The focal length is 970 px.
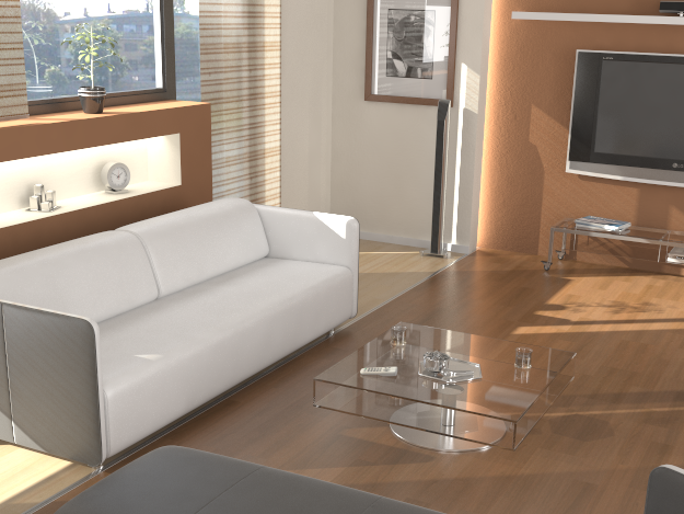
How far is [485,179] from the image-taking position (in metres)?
7.61

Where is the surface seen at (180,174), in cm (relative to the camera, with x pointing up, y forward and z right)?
(50, 601, -99)

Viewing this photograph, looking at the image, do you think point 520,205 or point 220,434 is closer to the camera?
point 220,434

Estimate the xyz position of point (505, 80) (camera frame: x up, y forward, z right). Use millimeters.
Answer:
(1325, 7375, 1231)

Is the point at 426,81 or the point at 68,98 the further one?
the point at 426,81

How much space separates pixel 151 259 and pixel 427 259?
2.90m

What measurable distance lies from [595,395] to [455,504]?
1.40m

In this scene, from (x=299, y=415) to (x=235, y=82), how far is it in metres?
2.87

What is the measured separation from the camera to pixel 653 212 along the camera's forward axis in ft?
23.1

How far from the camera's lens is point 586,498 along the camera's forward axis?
3.73 metres

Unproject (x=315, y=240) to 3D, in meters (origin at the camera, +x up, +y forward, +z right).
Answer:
(0.09, 5.67, -0.15)

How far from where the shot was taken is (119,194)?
18.6ft

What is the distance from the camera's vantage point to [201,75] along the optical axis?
6.21 meters

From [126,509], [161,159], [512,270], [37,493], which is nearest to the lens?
[126,509]

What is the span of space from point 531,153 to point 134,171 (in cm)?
306

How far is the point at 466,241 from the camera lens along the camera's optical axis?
24.7ft

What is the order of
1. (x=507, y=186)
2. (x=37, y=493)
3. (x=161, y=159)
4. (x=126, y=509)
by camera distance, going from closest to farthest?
1. (x=126, y=509)
2. (x=37, y=493)
3. (x=161, y=159)
4. (x=507, y=186)

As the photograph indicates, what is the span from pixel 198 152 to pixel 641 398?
3073 millimetres

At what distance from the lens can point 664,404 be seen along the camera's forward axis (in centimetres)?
465

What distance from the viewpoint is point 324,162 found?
25.7 ft

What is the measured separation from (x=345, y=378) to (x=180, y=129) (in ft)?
8.04

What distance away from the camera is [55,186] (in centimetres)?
542
